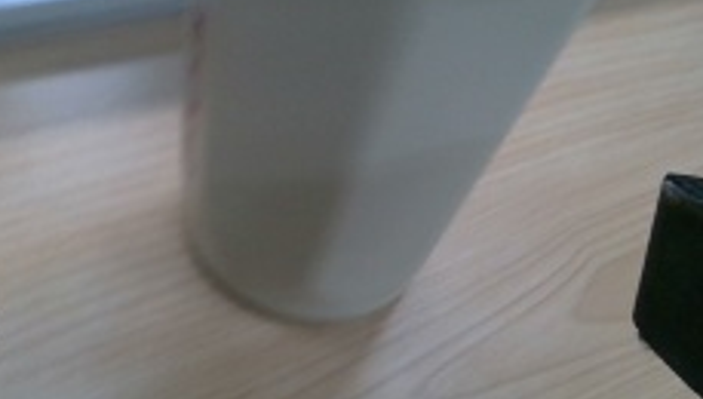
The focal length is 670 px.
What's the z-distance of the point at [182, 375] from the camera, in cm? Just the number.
16.1
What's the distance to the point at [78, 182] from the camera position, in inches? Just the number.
7.5
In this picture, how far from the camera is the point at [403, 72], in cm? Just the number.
12.0
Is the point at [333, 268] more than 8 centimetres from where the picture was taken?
yes
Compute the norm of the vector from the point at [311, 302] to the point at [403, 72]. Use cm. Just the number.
7.6
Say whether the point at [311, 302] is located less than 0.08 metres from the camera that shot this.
no
